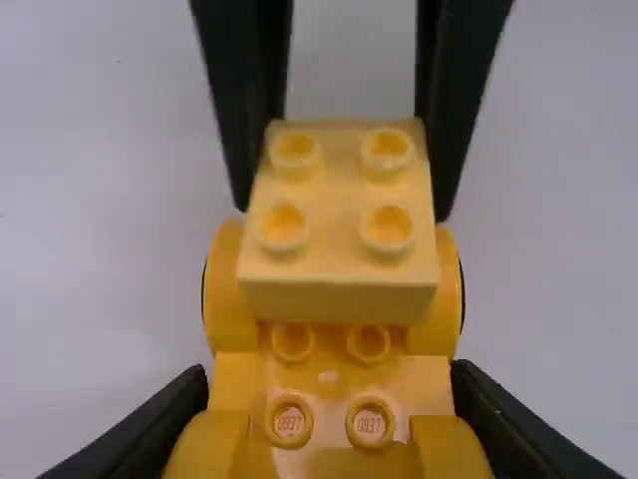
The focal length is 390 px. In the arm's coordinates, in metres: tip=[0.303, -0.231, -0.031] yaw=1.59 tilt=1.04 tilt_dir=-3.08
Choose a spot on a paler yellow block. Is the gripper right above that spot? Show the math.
Paler yellow block: at (338, 214)
Where the gripper would land: (329, 384)
Error right in the image ≈ 0.005 m
Error up in the image ≈ 0.019 m
Image right, in the arm's axes = (cos(yaw), sin(yaw)) = (cos(1.59), sin(1.59)) = (-0.019, 1.000)
Image up, in the arm's axes = (-sin(yaw), cos(yaw)) = (-1.000, -0.019)
Move = error right · image right + error up · image up = 0.005 · (-0.019, 1.000) + 0.019 · (-1.000, -0.019) = (-0.019, 0.005) m
Goal = tip + move = (0.303, -0.231) + (-0.019, 0.005) = (0.284, -0.226) m
Length of the move = √((-0.019)² + 0.005²) = 0.01965 m
Lined up (within 0.02 m)? 0.01965 < 0.02, so yes
